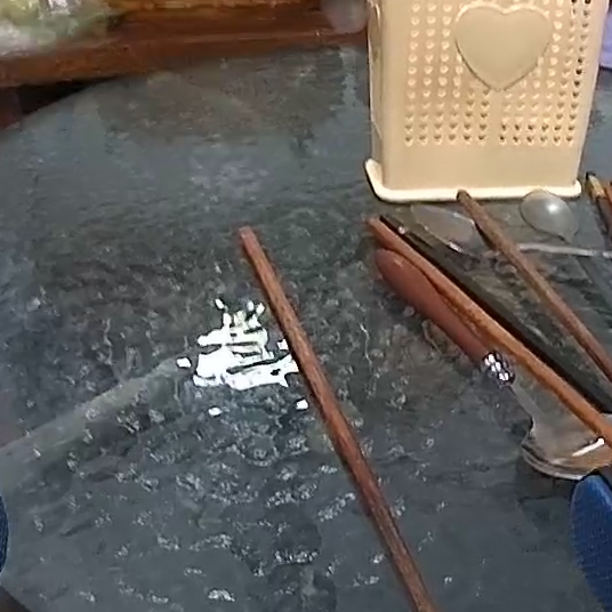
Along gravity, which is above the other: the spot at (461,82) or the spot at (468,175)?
the spot at (461,82)
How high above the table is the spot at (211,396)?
roughly 0.0 cm
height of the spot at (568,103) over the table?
roughly 6.4 cm
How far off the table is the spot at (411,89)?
roughly 7.1 cm
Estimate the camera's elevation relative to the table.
roughly 17.7 cm
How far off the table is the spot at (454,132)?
roughly 4.4 cm
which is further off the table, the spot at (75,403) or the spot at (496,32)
the spot at (496,32)
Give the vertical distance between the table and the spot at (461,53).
roughly 9.2 cm
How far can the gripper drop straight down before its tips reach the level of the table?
roughly 8.0 cm
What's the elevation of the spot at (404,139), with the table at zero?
roughly 4.0 cm
